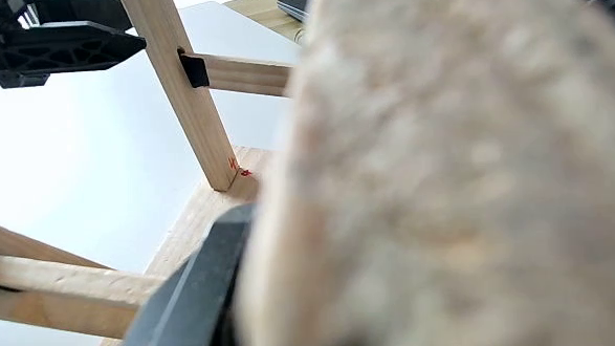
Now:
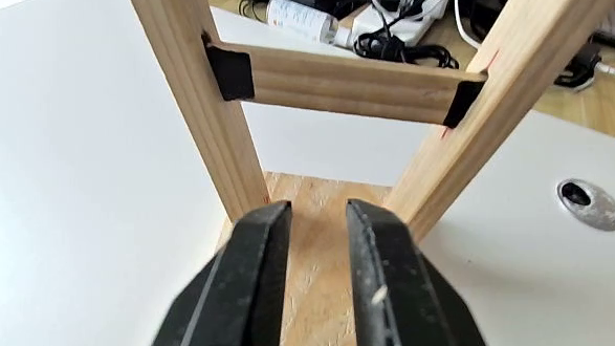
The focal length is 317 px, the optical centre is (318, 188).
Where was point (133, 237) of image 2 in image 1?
[130, 153]
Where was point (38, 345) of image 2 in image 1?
[56, 194]
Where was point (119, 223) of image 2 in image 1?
[127, 144]
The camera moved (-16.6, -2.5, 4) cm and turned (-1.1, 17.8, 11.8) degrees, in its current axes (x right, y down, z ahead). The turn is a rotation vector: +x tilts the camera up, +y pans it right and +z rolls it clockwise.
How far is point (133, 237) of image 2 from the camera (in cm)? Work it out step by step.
Match in image 1: (130, 153)
Lens distortion: small
Corrected for the turn = (130, 153) rotated by (1.1, -17.8, -11.8) degrees = (-45, 199)
Parallax in x = -45 − 133 = -178 px
Pixels from centre = -45 − 318 = -363 px
Depth = (focal length × move right − pixels from centre × move ahead) ÷ parallax = (317 × (-16.6) − (-363) × 4) ÷ (-178) = (-5262.2 − (-1452)) ÷ (-178) = -3810.2 ÷ (-178) = 21.4 cm
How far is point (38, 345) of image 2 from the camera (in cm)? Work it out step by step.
Match in image 1: (56, 194)
Lens distortion: small
Corrected for the turn = (56, 194) rotated by (1.1, -17.8, -11.8) degrees = (-165, 278)
Parallax in x = -165 − 38 = -203 px
Pixels from centre = -165 − 318 = -483 px
Depth = (focal length × move right − pixels from centre × move ahead) ÷ parallax = (317 × (-16.6) − (-483) × 4) ÷ (-203) = (-5262.2 − (-1932)) ÷ (-203) = -3330.2 ÷ (-203) = 16.4 cm
